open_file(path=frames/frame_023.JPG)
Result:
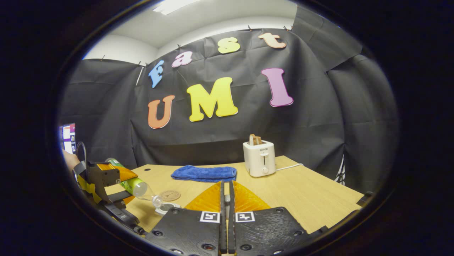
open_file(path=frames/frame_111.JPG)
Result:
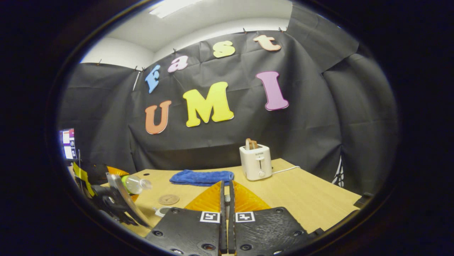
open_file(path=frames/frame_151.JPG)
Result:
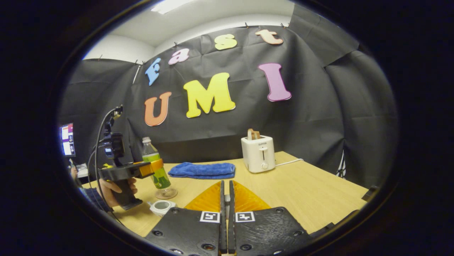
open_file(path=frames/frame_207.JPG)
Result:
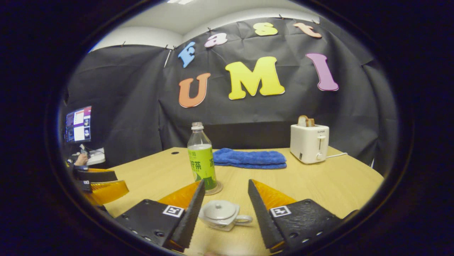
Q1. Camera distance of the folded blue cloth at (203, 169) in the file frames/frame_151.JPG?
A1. roughly 508 mm

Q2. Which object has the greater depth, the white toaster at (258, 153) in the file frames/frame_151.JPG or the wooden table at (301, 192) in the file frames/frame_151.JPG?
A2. the white toaster

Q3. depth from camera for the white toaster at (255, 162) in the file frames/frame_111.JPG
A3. roughly 453 mm

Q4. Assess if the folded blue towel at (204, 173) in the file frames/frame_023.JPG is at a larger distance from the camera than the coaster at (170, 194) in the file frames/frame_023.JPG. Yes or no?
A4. yes

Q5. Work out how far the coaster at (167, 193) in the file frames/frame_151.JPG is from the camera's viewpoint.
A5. roughly 320 mm

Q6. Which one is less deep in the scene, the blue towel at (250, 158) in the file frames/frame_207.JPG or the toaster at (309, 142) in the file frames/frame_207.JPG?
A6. the toaster

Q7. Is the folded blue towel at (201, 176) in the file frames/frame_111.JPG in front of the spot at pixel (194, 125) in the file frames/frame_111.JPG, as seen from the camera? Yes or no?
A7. yes

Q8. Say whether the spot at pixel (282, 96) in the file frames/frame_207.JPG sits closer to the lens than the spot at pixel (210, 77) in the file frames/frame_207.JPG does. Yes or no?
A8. yes

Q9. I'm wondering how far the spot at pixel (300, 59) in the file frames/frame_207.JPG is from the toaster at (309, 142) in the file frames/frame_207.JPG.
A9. roughly 606 mm

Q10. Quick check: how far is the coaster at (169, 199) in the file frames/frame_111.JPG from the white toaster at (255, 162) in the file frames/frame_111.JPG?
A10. roughly 420 mm

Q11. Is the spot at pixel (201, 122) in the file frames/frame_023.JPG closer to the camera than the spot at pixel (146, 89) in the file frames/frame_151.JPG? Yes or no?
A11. yes

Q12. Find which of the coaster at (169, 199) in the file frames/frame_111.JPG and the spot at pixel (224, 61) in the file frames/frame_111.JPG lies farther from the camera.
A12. the spot at pixel (224, 61) in the file frames/frame_111.JPG

